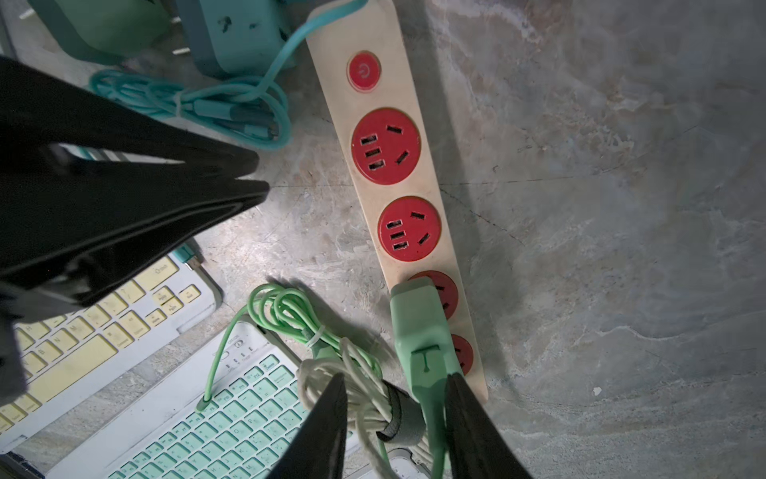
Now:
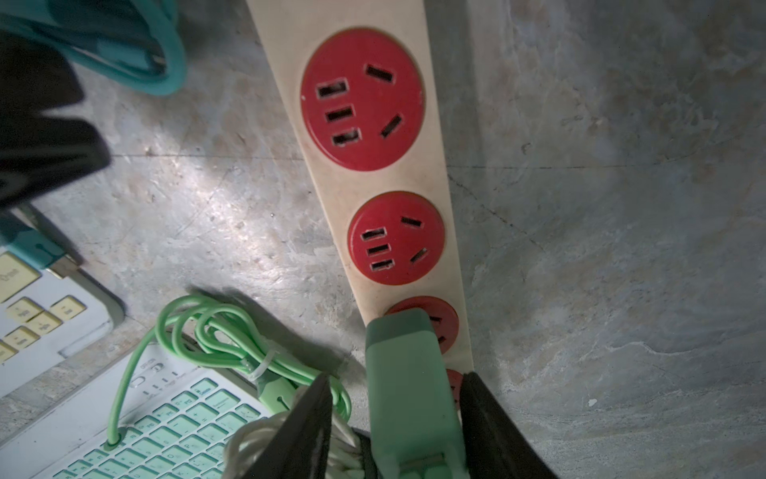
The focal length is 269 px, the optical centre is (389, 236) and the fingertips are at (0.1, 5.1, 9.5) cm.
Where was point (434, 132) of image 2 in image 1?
[427, 159]
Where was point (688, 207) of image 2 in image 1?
[631, 205]
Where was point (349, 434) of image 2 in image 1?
[379, 383]
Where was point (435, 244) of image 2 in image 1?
[435, 231]
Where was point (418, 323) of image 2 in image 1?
[425, 282]
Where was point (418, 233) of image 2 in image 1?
[422, 223]
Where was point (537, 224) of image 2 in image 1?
[513, 223]
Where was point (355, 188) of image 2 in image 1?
[382, 195]
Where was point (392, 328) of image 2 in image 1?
[407, 286]
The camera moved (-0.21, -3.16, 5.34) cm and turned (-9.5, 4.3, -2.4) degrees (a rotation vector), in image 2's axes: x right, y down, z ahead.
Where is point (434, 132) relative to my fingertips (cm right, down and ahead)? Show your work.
Same point in image 1: (427, 159)
Lens distortion: small, but non-square pixels can throw off triangulation
Estimated depth ~ 8.5 cm
Right of the camera ~ 1.4 cm
Down from the camera ~ -3.1 cm
Offset = (right, down, depth) - fingertips = (1.4, -3.1, 8.5) - (0.1, 5.1, 9.5) = (1.3, -8.2, -1.0) cm
Is that point where the fingertips would close? no
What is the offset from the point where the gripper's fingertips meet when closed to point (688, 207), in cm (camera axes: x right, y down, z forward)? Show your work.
Same point in image 1: (631, 205)
Lens distortion: small
Corrected for the turn = (631, 205) rotated by (9.5, -4.3, 2.4) degrees = (605, 172)
Shift in x = 605 - 688 = -83 px
Pixels from centre = 605 - 389 = 216 px
Depth = (focal length * move right - pixels from centre * move ahead) / shift = (269 * (-0.21) - 216 * 5.34) / (-83) = (-56.49 - 1153.44) / (-83) = -1209.93 / (-83) = 14.6 cm
Right of the camera = (x - centre x) * depth / focal length = (688 - 389) * 14.6 / 269 = 16.2 cm
Down from the camera = (y - centre y) * depth / focal length = (207 - 236) * 14.6 / 269 = -1.6 cm
Offset = (right, down, depth) - fingertips = (16.2, -1.6, 14.6) - (0.1, 5.1, 9.5) = (16.1, -6.7, 5.1) cm
Is that point where the fingertips would close? no
